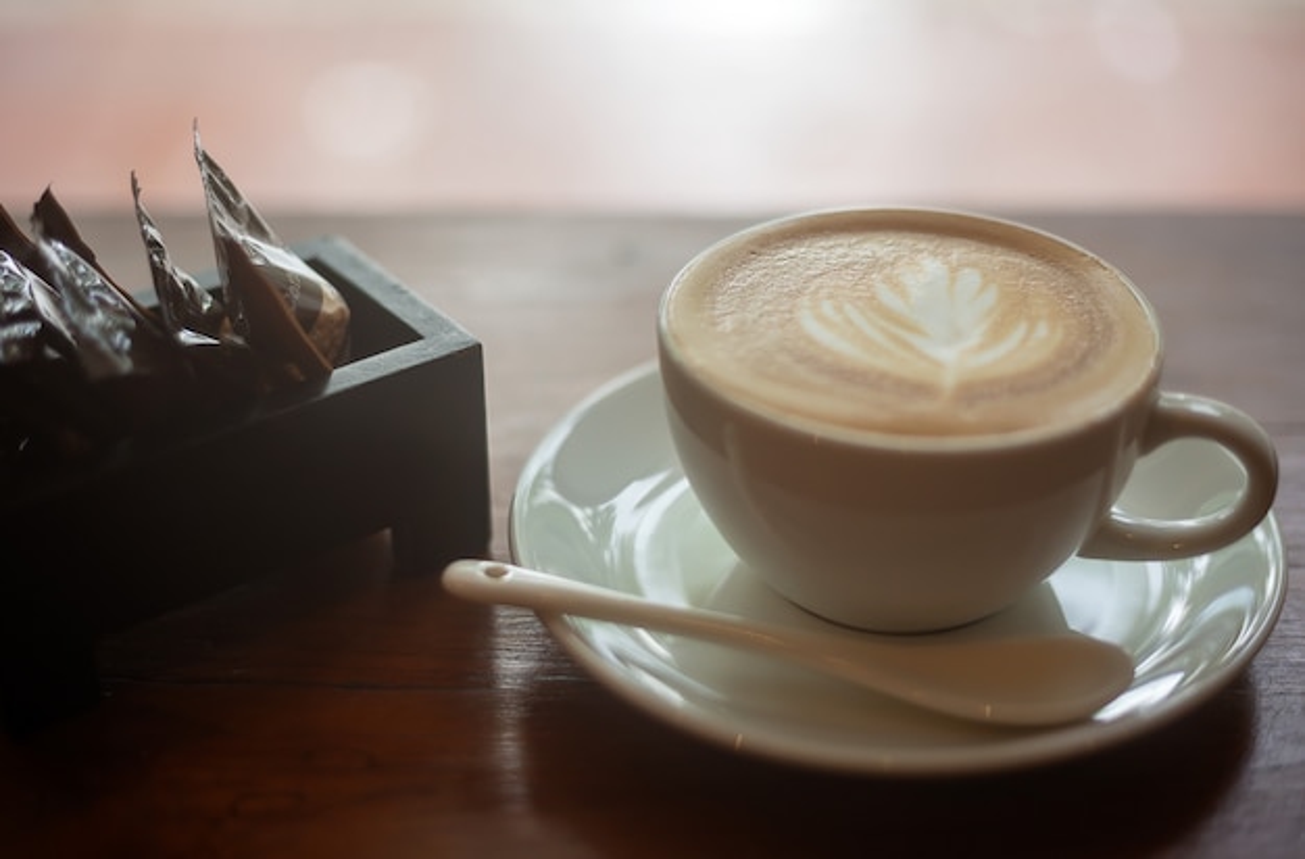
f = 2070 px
Operator: Guess the length of the white saucer.
A. 151 mm B. 69 mm C. 721 mm D. 330 mm
Robot: A
Operator: Does the width of the coffee cup near <928, 413> exceed 200 mm?
A. No B. Yes
Robot: A
Operator: How far are the white saucer near <818, 718> and the ceramic spoon near <845, 655> from each other, in millimetres?
Robot: 13 mm.
